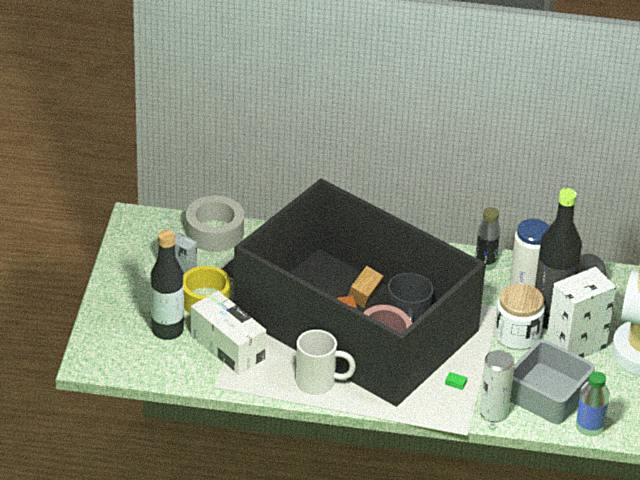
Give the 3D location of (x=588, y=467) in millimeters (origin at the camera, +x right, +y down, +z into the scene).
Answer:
(607, 515, 5118)

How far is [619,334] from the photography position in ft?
13.726

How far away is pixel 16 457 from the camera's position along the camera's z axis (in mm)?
5111

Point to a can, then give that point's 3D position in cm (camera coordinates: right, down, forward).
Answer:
(496,385), at (31.1, 25.6, 398.6)

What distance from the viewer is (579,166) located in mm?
4566

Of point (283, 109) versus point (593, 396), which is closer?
point (593, 396)

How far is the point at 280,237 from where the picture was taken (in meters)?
4.234

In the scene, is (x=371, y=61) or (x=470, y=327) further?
(x=371, y=61)

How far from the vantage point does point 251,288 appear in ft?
13.632

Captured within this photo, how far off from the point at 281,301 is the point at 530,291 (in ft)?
1.517

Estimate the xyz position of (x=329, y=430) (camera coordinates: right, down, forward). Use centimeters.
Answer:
(2.2, 43.5, 516.3)

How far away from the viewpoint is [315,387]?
407.1 centimetres

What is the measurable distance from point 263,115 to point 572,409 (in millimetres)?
958

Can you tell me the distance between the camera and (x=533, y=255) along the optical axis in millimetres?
4219

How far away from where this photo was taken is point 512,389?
406.8 centimetres

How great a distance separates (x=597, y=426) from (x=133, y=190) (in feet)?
6.942

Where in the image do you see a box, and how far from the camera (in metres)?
[582, 312], 4.095 metres

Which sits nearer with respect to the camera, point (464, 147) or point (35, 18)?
point (464, 147)

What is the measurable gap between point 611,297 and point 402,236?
40.4cm
